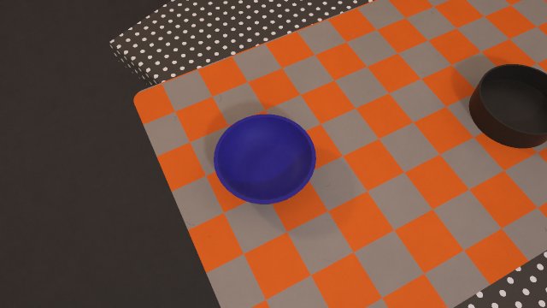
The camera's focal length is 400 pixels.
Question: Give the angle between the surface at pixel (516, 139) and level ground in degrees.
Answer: 88

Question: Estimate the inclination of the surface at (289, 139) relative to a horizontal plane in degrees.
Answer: 46

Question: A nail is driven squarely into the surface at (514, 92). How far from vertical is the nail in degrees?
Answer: 0

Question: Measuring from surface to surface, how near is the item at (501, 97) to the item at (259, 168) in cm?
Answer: 14.8

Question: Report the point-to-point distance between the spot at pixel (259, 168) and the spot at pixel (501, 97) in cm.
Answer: 22.8

